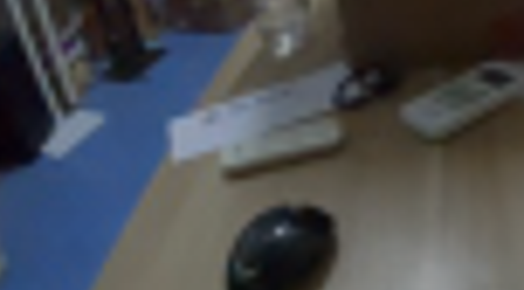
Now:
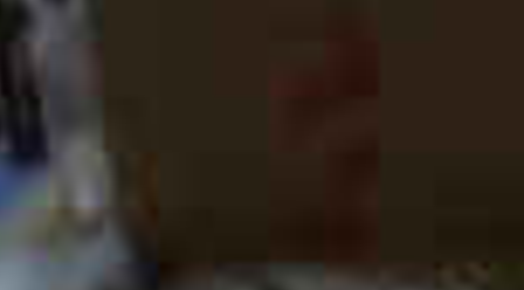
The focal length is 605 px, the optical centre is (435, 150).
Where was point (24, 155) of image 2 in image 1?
[122, 66]
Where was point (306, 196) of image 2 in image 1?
[503, 3]
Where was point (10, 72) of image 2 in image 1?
out of view
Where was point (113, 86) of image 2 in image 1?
out of view
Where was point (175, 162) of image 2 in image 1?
out of view
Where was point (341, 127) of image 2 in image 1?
out of view
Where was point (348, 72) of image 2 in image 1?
out of view
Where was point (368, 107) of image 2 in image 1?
out of view
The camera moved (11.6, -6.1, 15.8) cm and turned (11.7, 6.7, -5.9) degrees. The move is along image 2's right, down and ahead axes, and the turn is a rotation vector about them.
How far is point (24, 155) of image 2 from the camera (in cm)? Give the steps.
In image 1: (122, 66)
Lens distortion: too large to triangulate
Depth ≈ 219.6 cm
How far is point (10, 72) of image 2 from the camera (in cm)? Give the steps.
In image 1: out of view, so can't triangulate
Depth ≈ 212.3 cm
